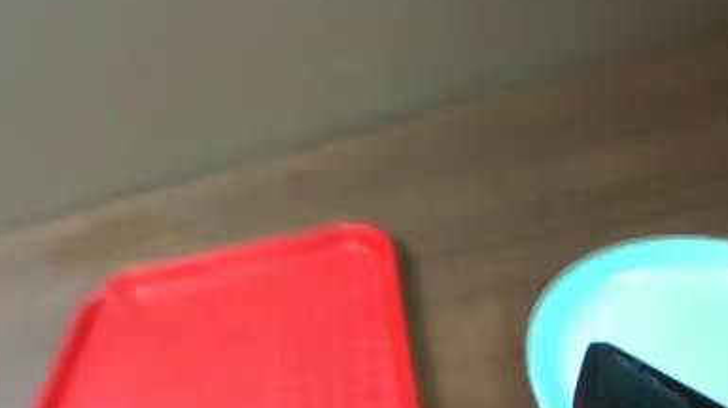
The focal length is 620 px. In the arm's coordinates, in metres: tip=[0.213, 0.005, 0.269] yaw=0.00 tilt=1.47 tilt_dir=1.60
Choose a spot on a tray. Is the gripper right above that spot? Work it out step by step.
Tray: pixel (231, 382)
Where the gripper would land: below the image
Offset right in the image ≈ -0.132 m
Offset up in the image ≈ 0.236 m
Image right, in the arm's axes = (cos(yaw), sin(yaw)) = (cos(0.00), sin(0.00)) = (1.000, 0.000)
Image up, in the arm's axes = (-sin(yaw), cos(yaw)) = (0.000, 1.000)
Move = offset right × image right + offset up × image up = -0.132 × (1.000, 0.000) + 0.236 × (0.000, 1.000) = (-0.132, 0.236) m
Target = tip + move = (0.213, 0.005) + (-0.132, 0.236) = (0.081, 0.241) m
Distance to move = √((-0.132)² + 0.236²) = 0.270 m
Lined up (within 0.02 m)? 0.270 ≥ 0.02, so no
